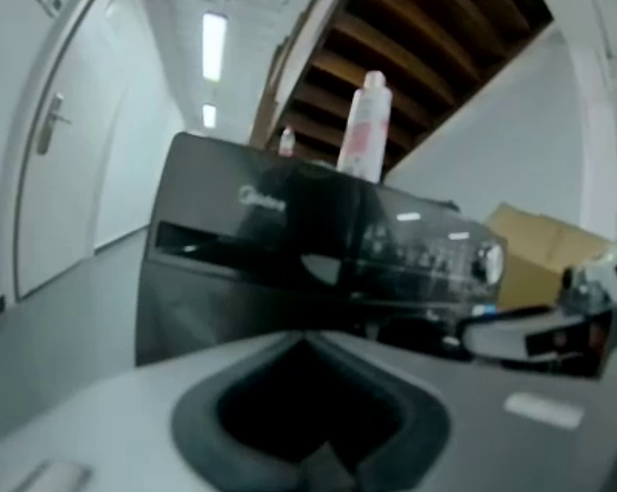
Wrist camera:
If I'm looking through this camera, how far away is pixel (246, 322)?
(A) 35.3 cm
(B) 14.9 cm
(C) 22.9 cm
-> (C) 22.9 cm
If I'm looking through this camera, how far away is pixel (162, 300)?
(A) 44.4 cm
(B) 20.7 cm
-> (B) 20.7 cm
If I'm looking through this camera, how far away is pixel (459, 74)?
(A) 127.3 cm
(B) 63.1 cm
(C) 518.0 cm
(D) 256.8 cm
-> (A) 127.3 cm
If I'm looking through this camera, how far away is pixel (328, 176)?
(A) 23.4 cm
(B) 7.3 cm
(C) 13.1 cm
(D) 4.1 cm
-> (A) 23.4 cm
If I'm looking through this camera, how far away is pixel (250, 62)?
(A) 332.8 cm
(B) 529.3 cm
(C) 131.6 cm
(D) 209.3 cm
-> (D) 209.3 cm
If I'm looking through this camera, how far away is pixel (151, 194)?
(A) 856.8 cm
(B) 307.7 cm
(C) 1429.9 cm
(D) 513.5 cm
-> (B) 307.7 cm
